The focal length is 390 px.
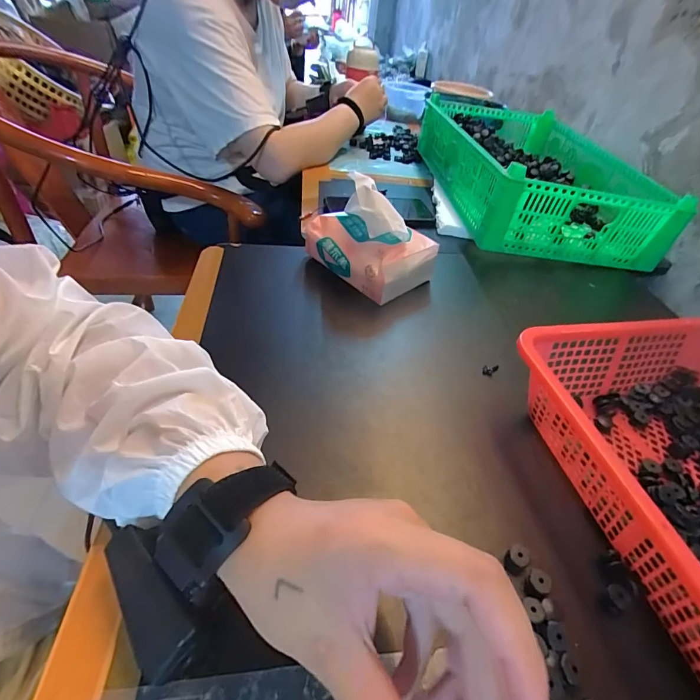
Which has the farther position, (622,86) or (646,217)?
(622,86)

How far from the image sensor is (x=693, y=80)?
1.854 feet

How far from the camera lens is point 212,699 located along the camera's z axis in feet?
0.632

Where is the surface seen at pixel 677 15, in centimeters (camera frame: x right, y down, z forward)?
(53.2, -54.3, 58.8)

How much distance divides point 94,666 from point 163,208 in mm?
942

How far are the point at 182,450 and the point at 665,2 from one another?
3.184 feet

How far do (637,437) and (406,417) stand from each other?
0.201 metres

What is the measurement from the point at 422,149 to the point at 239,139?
1.200 feet

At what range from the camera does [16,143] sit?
2.157 feet

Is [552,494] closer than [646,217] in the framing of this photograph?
Yes

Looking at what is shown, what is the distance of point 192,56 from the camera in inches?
25.16

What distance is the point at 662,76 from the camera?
1.982 ft

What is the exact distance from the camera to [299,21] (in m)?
1.263

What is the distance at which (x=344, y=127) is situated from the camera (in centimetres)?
77.7

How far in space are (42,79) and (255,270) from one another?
1577mm

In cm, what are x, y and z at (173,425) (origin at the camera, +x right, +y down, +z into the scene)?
(-9.8, 4.2, 22.5)

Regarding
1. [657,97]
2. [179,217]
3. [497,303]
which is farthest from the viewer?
[179,217]

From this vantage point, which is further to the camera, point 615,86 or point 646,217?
point 615,86

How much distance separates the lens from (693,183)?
1.854 ft

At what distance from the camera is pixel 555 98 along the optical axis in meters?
0.890

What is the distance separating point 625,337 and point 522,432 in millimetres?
122

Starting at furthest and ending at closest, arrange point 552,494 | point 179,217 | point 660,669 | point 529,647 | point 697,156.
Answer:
point 179,217 → point 697,156 → point 552,494 → point 660,669 → point 529,647

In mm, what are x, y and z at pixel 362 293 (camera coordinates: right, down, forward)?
(15, -65, 444)
